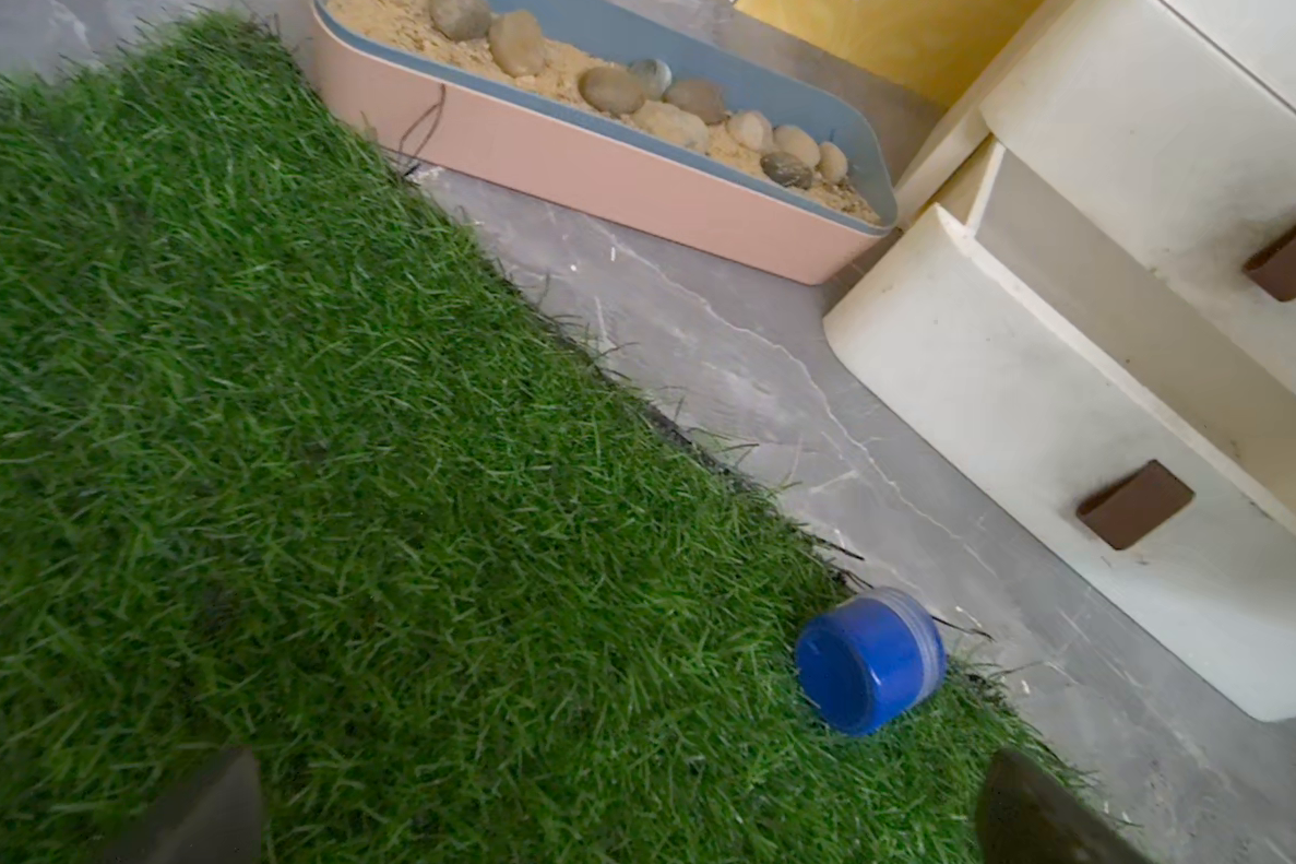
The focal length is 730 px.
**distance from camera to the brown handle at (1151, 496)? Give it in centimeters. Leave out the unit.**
29.2

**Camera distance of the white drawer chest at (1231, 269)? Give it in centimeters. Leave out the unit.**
32.6

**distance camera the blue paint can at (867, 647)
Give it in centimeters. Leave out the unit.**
21.5

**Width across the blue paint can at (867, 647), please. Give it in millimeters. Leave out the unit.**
44

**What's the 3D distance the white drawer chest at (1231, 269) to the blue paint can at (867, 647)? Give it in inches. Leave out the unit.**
10.2

